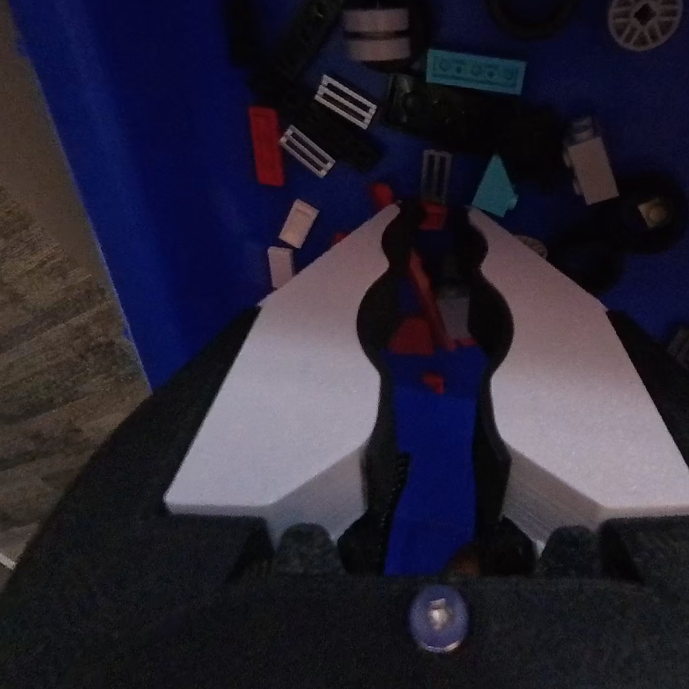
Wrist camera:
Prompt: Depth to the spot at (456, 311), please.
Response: ~16.1 cm

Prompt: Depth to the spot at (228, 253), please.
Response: ~16.0 cm

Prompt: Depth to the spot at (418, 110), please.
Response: ~12.8 cm

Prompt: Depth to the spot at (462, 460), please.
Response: ~18.8 cm

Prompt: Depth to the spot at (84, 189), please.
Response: ~12.3 cm

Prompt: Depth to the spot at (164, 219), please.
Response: ~13.1 cm

